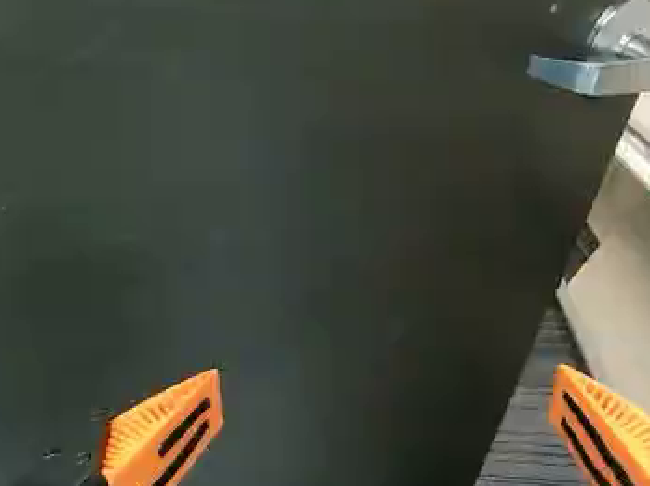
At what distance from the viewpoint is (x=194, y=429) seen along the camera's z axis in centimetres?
17.1

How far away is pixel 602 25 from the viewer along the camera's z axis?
0.377 m

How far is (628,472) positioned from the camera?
0.371 feet

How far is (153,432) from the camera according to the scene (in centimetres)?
14.3

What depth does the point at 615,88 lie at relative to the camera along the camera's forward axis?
1.092 feet

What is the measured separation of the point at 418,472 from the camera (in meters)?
0.773

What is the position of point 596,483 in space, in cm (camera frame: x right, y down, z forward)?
(9.0, 7.9, 13.1)

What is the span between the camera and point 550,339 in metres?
1.419

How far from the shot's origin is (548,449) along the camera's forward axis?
1.098 m

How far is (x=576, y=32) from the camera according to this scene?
0.401 metres
